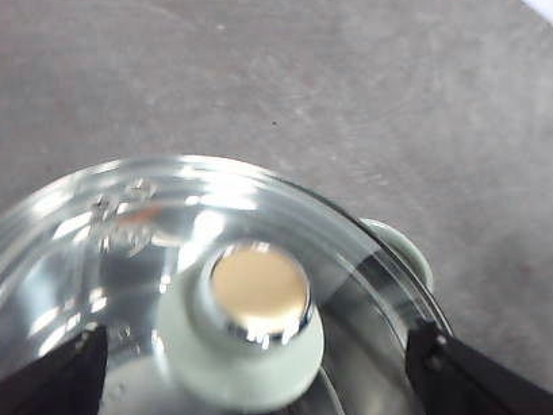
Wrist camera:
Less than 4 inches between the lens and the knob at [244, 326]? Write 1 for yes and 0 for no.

0

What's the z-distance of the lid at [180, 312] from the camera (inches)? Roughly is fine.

About 10 inches from the camera.

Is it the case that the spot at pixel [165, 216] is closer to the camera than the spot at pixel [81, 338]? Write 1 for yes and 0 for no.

0

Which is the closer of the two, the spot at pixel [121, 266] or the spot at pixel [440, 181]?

Looks like the spot at pixel [121, 266].

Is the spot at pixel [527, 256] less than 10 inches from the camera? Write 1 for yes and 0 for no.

0

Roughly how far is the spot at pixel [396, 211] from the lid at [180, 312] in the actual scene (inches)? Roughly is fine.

Estimated: 15 inches.

